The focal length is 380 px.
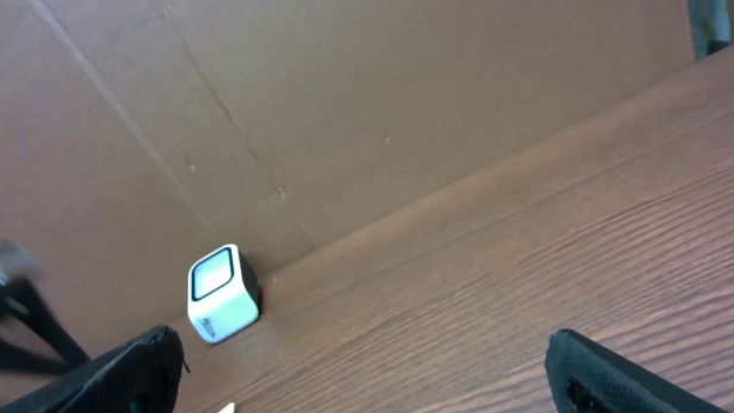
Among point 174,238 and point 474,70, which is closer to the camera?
point 474,70

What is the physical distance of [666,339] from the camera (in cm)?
25.1

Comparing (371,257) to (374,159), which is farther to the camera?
(374,159)

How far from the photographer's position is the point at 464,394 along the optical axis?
28.9 centimetres

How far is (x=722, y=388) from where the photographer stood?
21.4 cm

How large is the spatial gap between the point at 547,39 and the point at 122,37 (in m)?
0.611

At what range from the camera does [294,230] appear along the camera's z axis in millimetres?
658

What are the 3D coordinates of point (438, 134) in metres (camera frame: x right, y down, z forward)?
(0.113, -0.114, 0.606)

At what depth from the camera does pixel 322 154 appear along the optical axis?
61.0cm

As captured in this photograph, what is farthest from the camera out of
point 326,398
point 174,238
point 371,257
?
point 174,238

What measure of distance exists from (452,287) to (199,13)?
0.495 m

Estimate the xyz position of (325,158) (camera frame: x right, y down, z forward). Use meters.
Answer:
(-0.067, -0.077, 0.612)

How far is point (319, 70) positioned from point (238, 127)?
0.504 ft

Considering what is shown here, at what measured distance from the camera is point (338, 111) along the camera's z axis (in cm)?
58.5

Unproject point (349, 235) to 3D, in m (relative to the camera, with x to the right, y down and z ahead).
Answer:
(-0.029, 0.050, 0.648)

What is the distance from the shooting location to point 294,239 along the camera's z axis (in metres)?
0.664

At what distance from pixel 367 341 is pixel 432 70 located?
39.7 cm

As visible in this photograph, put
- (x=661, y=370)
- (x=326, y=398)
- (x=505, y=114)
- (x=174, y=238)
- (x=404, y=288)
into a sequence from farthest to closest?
(x=174, y=238)
(x=505, y=114)
(x=404, y=288)
(x=326, y=398)
(x=661, y=370)

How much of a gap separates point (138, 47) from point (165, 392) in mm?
595

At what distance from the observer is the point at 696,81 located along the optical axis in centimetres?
52.3

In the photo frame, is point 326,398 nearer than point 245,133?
Yes

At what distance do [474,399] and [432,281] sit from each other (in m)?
0.160

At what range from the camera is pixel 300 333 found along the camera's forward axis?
467 millimetres
